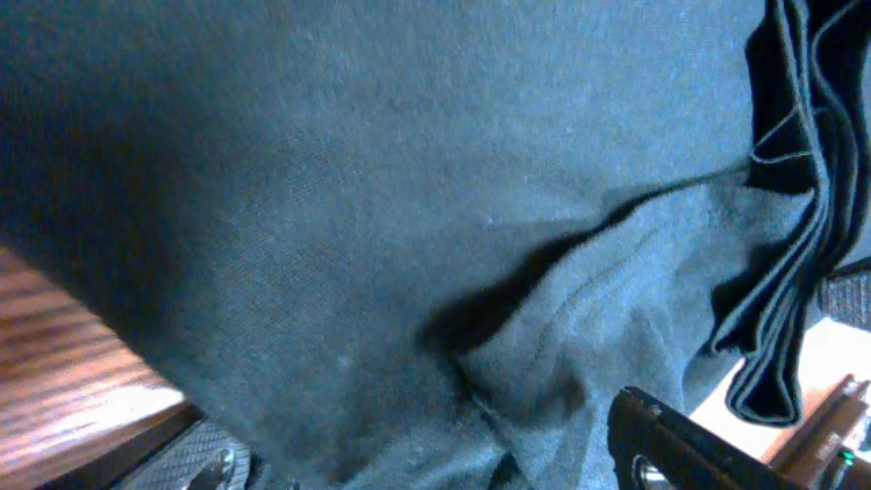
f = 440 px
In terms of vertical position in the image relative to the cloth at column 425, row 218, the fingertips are further down.
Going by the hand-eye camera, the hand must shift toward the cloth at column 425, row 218 up.
